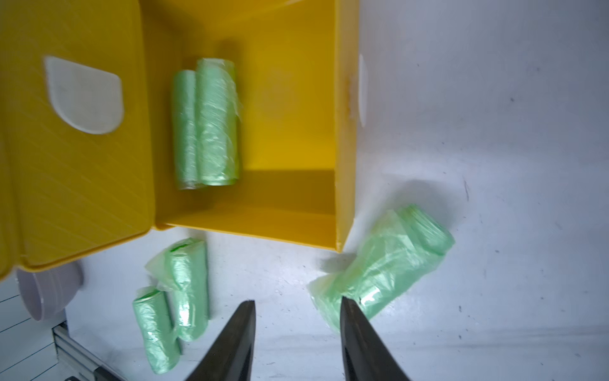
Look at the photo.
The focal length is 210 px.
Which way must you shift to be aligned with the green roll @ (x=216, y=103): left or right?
left
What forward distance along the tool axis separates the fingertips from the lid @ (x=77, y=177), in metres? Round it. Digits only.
0.06
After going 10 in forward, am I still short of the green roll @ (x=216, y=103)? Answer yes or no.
No.
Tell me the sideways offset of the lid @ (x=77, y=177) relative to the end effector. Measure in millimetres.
141 left
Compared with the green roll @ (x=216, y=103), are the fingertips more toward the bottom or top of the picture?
Bottom.
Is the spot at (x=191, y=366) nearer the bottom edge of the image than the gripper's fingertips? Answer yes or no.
Yes.
